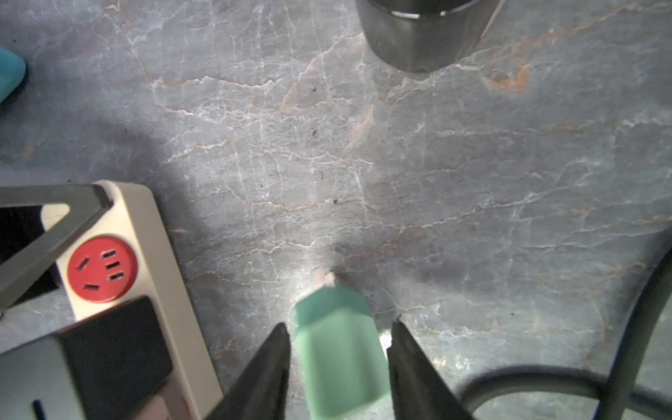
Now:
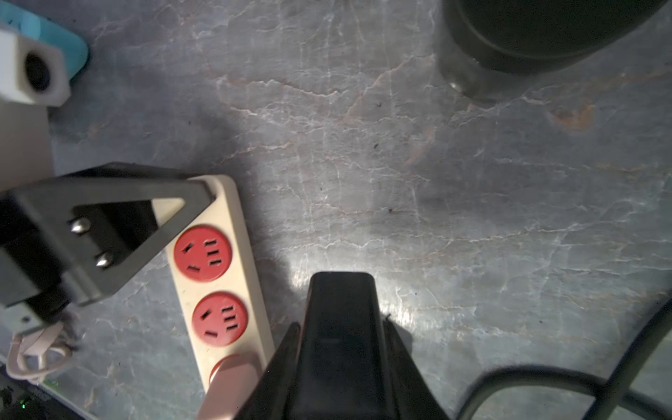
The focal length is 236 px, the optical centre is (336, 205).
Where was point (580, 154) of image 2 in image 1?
[523, 117]
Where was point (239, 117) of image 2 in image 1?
[175, 119]
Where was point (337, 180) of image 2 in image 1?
[278, 174]
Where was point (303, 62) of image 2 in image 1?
[236, 55]
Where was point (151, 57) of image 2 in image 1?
[87, 68]
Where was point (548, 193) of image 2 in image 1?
[497, 163]
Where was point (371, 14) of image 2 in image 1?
[299, 1]
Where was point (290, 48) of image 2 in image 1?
[222, 43]
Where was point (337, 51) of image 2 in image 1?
[268, 40]
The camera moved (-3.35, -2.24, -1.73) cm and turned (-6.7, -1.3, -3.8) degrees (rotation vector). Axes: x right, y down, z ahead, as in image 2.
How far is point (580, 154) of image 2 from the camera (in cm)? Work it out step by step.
Match in image 1: (523, 117)
Lens distortion: small
With the camera's turn undone = (523, 117) rotated by (6.7, 1.3, 3.8) degrees = (548, 96)
Parallax in y = 96 - 154 = -58 px
Pixels from centre = 96 - 205 = -109 px
Depth = (focal length × move down - pixels from centre × move ahead) / parallax = (236 × (-2.24) - (-109) × (-1.73)) / (-58) = (-528.64 - 188.57) / (-58) = -717.21 / (-58) = 12.4 cm
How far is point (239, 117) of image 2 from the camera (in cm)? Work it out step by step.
Match in image 1: (175, 119)
Lens distortion: small
With the camera's turn undone = (175, 119) rotated by (6.7, 1.3, 3.8) degrees = (181, 77)
Parallax in x = 181 - 239 = -58 px
Pixels from centre = 181 - 336 = -155 px
Depth = (focal length × move right - pixels from centre × move ahead) / parallax = (236 × (-3.35) - (-155) × (-1.73)) / (-58) = (-790.6 - 268.15) / (-58) = -1058.75 / (-58) = 18.3 cm
